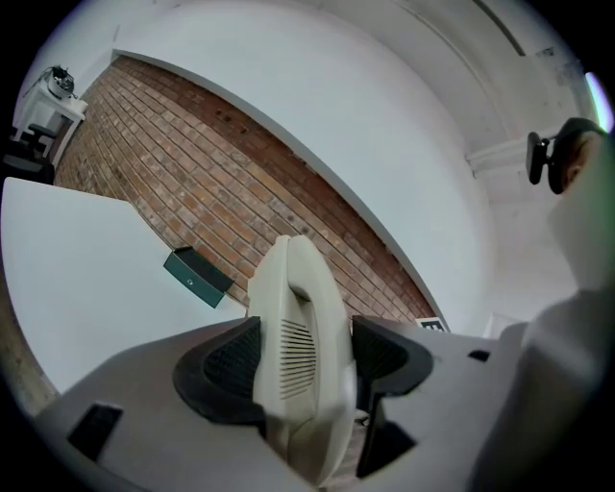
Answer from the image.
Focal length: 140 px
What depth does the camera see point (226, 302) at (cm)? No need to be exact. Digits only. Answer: 54
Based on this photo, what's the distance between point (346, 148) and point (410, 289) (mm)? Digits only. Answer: 986
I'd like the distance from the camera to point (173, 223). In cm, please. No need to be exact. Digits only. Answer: 51
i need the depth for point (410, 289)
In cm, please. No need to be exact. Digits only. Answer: 89
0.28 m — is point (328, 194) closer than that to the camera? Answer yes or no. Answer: No.
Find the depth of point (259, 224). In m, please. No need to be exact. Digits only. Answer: 0.61
